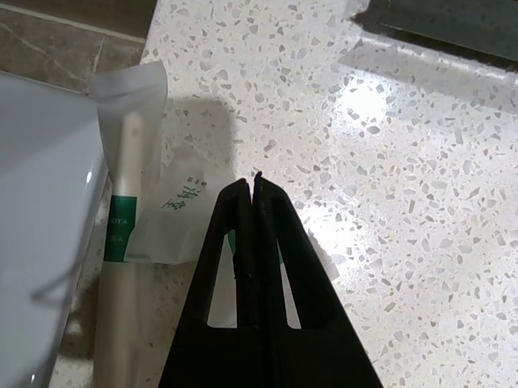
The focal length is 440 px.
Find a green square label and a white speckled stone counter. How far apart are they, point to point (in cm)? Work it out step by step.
Green square label: pixel (123, 223), depth ≈ 18.3 cm
White speckled stone counter: pixel (457, 236), depth ≈ 20.0 cm
Offset in the image plane ≈ 15.0 cm
Depth offset = 20.0 − 18.3 = 1.7 cm
Straight-line distance = √(offset in the image plane² + depth offset²) = √(15.0² + 1.7²) = 15.1 cm
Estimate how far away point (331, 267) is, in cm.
20.4
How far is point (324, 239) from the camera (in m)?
0.204
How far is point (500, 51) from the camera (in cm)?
18.2
